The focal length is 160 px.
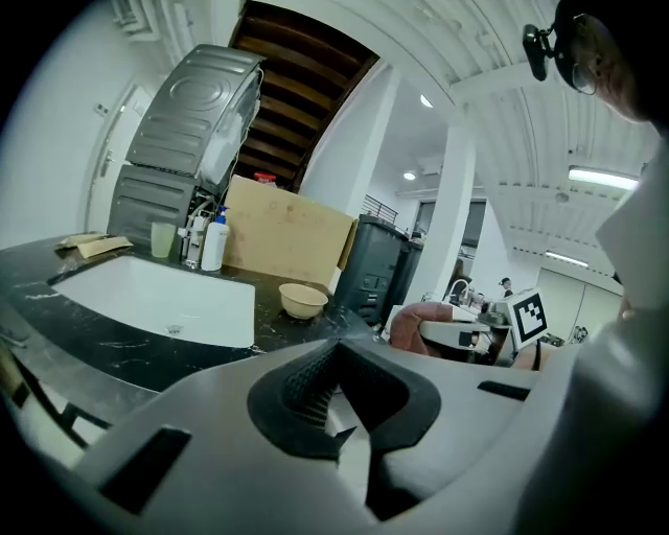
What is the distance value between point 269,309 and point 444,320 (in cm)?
34.6

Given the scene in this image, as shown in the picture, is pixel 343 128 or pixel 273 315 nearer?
pixel 273 315

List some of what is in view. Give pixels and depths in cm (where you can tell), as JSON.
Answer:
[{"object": "beige bowl", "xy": [302, 300]}, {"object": "white sink", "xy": [157, 298]}, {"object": "cloth", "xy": [410, 319], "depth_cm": 22.3}]

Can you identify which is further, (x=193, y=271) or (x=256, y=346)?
(x=193, y=271)

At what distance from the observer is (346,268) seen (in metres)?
1.21

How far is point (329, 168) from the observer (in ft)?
4.36

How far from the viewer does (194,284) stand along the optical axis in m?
0.32

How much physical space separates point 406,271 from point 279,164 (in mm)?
2150

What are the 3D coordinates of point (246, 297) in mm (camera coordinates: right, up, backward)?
(-223, -81, -361)

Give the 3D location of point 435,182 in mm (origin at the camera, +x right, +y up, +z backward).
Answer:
(3252, 2692, -4295)

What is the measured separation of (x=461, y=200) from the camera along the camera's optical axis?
1065 mm

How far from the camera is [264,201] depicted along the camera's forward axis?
20.46 inches

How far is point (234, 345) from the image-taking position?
194 millimetres

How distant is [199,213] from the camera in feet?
1.26

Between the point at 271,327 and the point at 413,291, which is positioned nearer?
the point at 271,327

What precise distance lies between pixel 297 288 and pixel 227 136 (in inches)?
38.18

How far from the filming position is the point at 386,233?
121.8 centimetres

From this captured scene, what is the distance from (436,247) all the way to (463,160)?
2.879 feet
